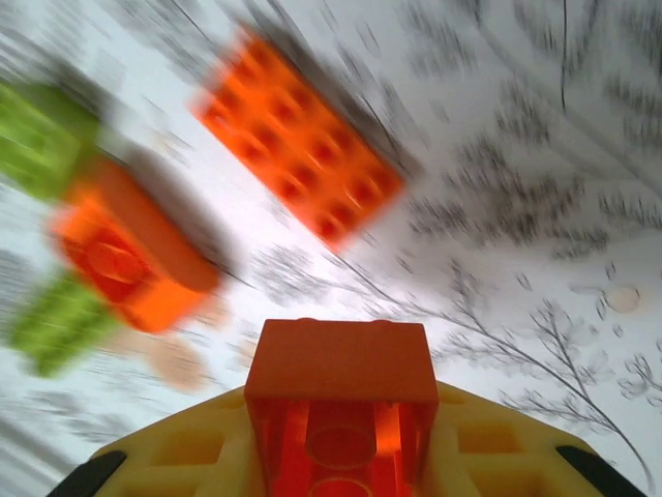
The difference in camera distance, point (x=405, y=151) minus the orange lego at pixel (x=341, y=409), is 52mm.
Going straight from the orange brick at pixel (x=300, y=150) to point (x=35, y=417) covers 227mm.
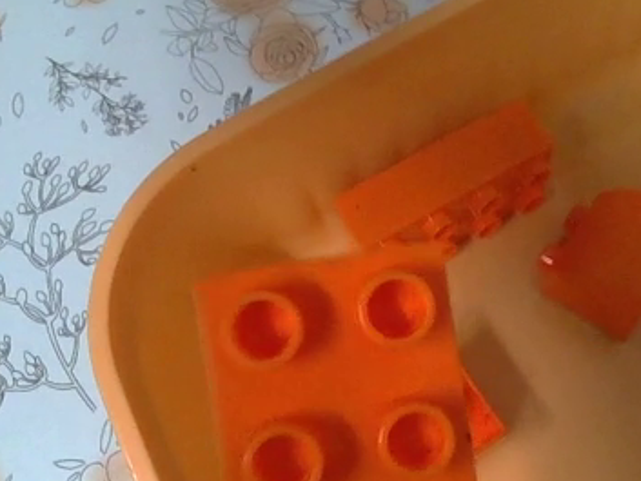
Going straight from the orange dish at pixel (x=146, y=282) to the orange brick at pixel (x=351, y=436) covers 107mm.
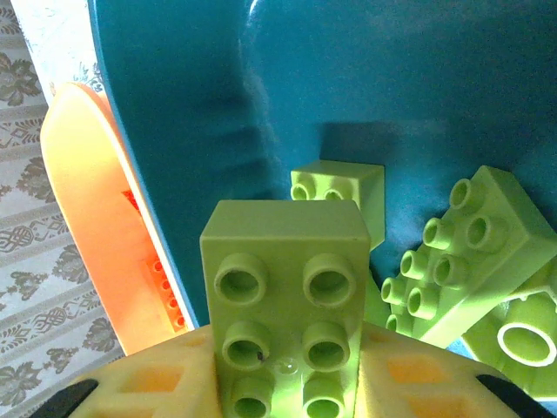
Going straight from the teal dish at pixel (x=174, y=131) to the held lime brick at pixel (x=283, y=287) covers 96mm.
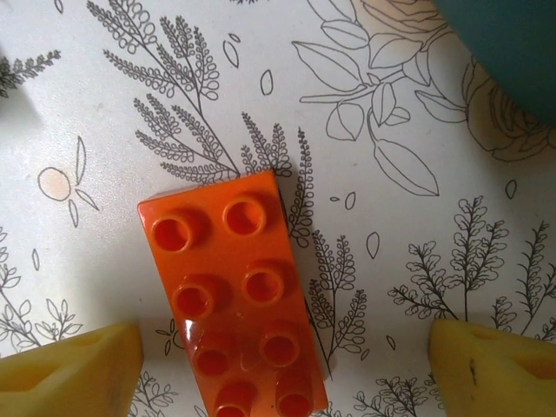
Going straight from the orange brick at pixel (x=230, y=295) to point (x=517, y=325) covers 79mm.
